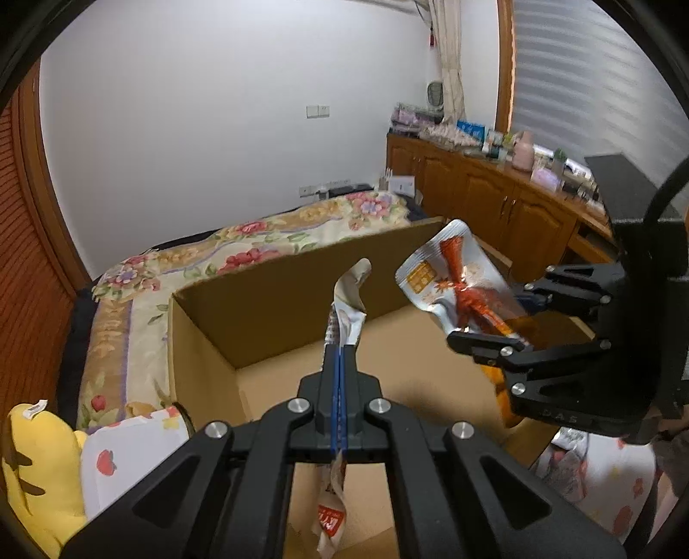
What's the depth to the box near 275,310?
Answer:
0.25 m from the camera.
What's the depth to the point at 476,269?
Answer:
0.18 m from the camera.
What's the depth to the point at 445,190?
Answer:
1.57 m from the camera.
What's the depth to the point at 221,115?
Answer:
1.29 m from the camera.
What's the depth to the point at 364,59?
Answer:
1.40 m from the camera.
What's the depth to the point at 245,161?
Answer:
1.57 m from the camera.
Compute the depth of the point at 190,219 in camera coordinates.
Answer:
Maybe 1.60 m.
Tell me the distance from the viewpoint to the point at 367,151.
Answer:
Looks like 1.93 m.
